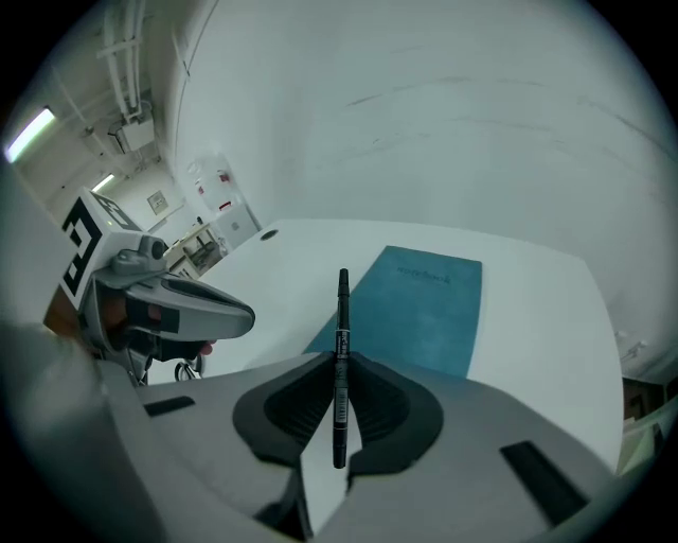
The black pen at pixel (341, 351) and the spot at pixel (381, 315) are 3 inches apart.
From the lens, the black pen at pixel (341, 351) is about 5 inches away.
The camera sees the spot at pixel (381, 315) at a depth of 7 inches.
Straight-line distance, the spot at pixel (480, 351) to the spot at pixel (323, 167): 28 inches.
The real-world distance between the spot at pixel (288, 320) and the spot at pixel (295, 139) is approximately 28 inches.
